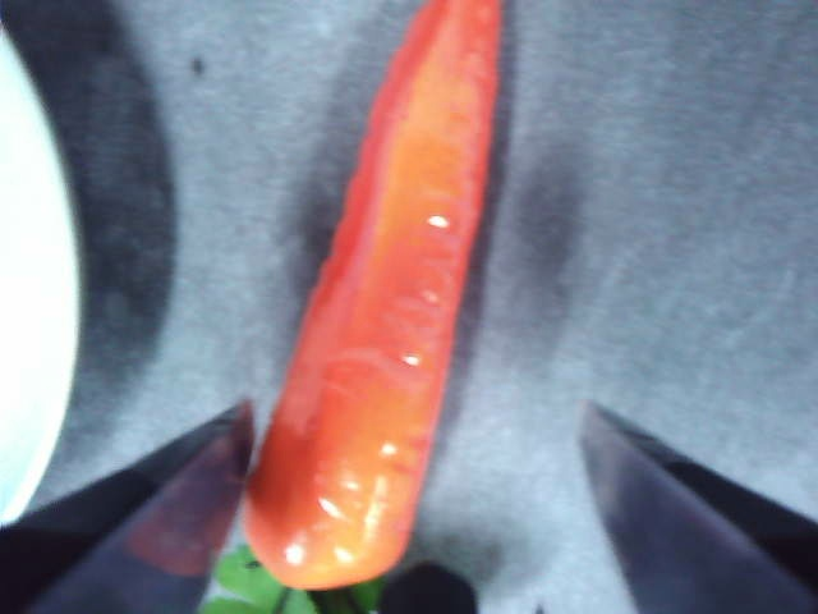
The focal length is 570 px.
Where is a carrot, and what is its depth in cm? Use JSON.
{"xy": [336, 482], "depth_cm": 11.8}
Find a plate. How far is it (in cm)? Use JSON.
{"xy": [38, 236], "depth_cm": 14.3}
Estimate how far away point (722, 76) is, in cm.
13.5
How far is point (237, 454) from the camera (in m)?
0.113
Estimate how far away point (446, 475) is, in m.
0.153
